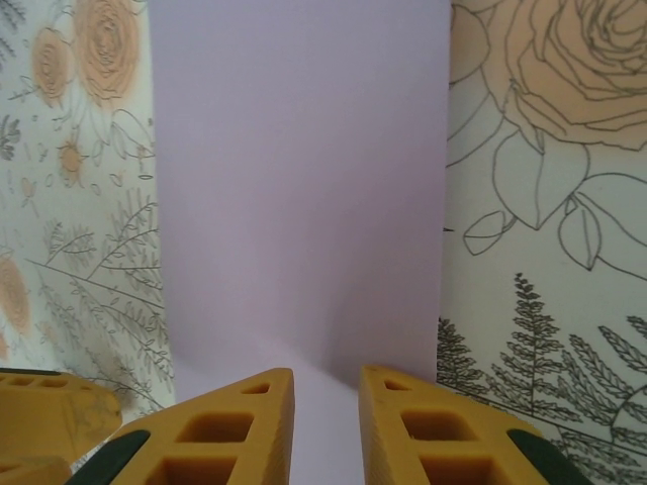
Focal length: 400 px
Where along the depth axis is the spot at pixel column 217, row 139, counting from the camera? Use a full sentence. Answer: As far as I can tell, the spot at pixel column 217, row 139 is 4.5 inches from the camera.
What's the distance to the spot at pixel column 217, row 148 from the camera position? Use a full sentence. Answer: Looking through the camera, the spot at pixel column 217, row 148 is about 4.5 inches away.
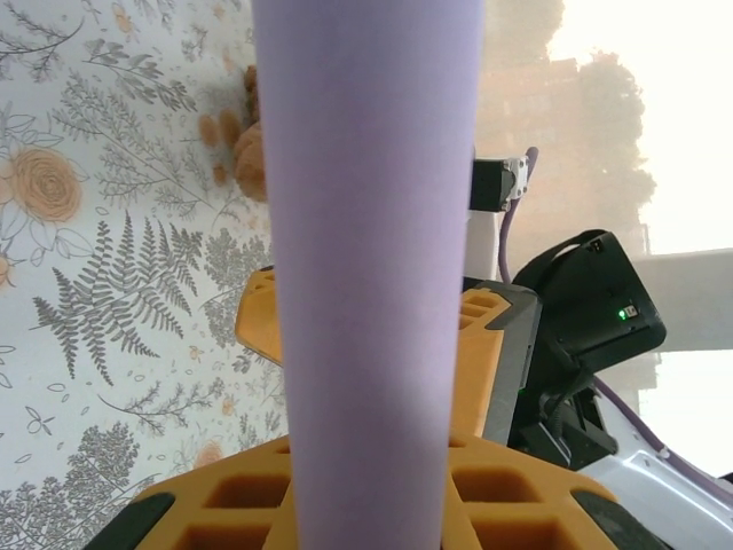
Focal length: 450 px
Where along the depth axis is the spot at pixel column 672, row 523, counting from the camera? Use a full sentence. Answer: As far as I can tell, the spot at pixel column 672, row 523 is 12.3 inches from the camera.
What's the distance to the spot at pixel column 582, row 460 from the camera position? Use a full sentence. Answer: Looking through the camera, the spot at pixel column 582, row 460 is about 11.3 inches away.
